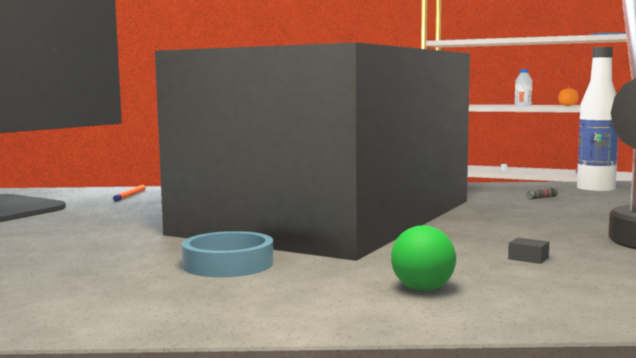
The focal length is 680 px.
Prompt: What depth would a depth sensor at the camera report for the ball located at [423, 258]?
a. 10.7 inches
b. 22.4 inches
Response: b

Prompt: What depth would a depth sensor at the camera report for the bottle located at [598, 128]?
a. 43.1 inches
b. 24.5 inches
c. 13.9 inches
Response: a

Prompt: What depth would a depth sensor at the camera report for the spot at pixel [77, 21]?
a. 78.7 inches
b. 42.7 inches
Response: b

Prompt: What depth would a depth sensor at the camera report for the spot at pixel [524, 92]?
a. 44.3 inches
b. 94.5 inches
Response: b

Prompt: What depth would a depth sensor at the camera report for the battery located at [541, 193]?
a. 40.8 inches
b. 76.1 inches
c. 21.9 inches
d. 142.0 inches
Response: a

